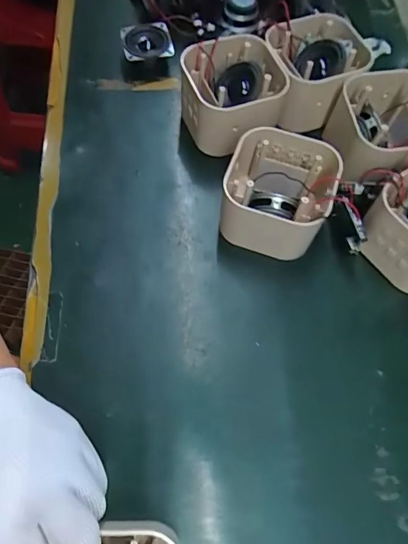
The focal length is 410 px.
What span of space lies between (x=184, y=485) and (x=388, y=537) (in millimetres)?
150

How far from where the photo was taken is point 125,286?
35.5 centimetres

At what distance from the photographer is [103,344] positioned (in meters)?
0.330

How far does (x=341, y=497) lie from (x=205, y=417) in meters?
0.115

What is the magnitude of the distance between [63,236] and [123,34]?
0.251 m

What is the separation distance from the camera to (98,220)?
1.254ft

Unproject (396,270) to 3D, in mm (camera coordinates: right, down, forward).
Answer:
(165, 0, 359)

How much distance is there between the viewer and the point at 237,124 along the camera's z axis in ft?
1.307

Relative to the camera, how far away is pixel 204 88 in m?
0.433

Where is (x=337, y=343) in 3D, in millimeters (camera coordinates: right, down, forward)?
(112, 61, 344)

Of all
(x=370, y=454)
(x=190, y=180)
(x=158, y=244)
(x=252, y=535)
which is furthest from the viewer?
(x=190, y=180)

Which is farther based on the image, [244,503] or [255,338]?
[255,338]

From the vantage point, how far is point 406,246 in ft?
1.125

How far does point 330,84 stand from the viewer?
0.402 meters

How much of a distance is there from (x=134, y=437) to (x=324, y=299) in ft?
0.657

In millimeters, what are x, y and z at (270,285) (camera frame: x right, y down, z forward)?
(59, 14, 367)

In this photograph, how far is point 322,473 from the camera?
0.979ft

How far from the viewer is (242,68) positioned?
42.7 centimetres

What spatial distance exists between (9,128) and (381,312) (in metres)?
1.071

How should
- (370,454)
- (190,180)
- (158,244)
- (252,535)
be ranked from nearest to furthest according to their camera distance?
(252,535)
(370,454)
(158,244)
(190,180)

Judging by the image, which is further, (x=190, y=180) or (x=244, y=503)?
(x=190, y=180)

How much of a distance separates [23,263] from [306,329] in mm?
841
